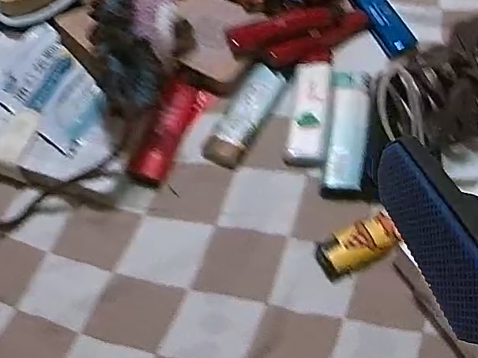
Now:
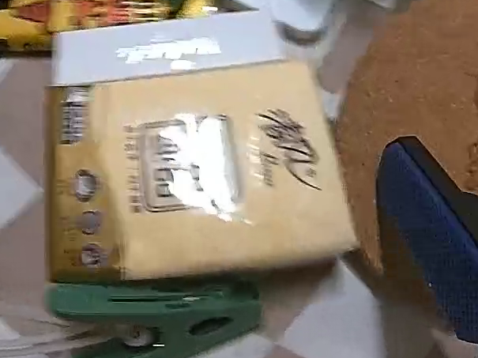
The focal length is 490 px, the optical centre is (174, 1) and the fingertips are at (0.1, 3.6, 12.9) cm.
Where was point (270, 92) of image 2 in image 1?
out of view
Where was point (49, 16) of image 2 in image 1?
[372, 237]
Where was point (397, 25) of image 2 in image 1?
out of view
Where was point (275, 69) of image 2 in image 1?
out of view
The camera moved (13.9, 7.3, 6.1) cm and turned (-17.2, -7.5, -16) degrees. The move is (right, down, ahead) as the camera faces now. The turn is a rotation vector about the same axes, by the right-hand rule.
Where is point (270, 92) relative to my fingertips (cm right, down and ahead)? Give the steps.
Same point in image 1: out of view, so can't triangulate
Estimated depth ≈ 12.2 cm
Right of the camera = (x − centre x) × depth / focal length = (270 − 174) × 12.2 / 490 = 2.4 cm
Down from the camera = (y − centre y) × depth / focal length = (92 − 1) × 12.2 / 490 = 2.3 cm
Offset = (right, down, depth) − fingertips = (2.4, 2.3, 12.2) − (0.1, 3.6, 12.9) = (2.3, -1.3, -0.7) cm
If I closed now, would that point be between the fingertips? maybe
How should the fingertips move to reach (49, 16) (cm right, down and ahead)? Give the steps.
Same point in image 1: (372, 237)
Lens distortion: too large to triangulate
Estimated depth ≈ 16.0 cm
Right of the camera = (x − centre x) × depth / focal length = (49 − 174) × 16.0 / 490 = -4.1 cm
Down from the camera = (y − centre y) × depth / focal length = (16 − 1) × 16.0 / 490 = 0.5 cm
Offset = (right, down, depth) − fingertips = (-4.1, 0.5, 16.0) − (0.1, 3.6, 12.9) = (-4.2, -3.1, 3.1) cm
If I closed now, would that point be between the fingertips? no
